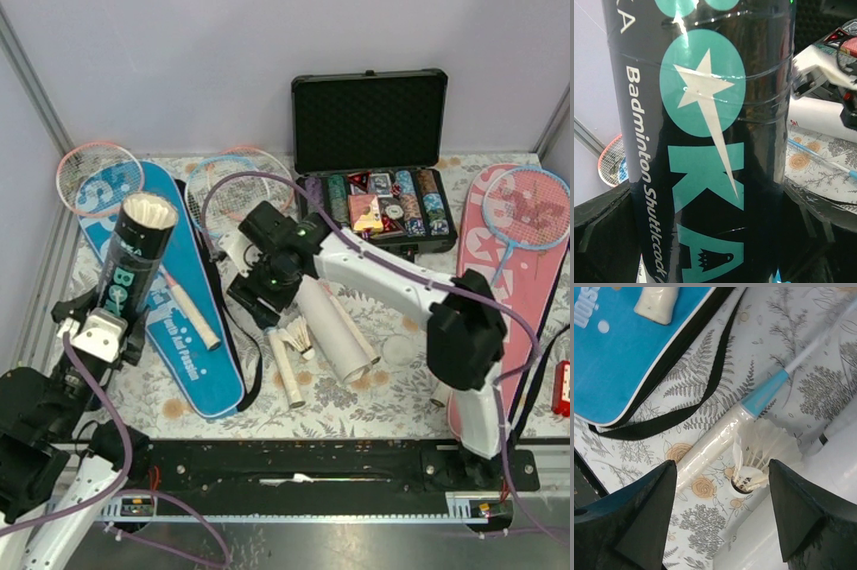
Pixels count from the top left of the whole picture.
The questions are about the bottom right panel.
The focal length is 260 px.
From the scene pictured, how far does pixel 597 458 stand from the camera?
30.7 centimetres

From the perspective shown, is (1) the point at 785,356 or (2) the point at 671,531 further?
(2) the point at 671,531

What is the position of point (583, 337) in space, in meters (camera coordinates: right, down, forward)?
(-0.124, -0.085, 0.244)

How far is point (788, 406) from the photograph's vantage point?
248mm

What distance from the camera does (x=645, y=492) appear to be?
93 mm

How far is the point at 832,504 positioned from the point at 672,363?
20.3 cm

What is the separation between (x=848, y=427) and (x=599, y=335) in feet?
0.773

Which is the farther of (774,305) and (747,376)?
(747,376)

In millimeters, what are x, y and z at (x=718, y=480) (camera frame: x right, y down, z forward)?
(3, 59, 290)

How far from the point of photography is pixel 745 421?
0.237m

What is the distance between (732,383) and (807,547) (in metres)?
0.190

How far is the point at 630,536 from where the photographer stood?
3.05 inches

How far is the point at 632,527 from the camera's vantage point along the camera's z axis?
0.259 ft

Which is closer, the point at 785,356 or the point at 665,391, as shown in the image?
the point at 785,356

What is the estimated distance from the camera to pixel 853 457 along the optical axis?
0.196 meters

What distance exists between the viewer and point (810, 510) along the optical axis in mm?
76

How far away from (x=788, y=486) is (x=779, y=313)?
176 mm
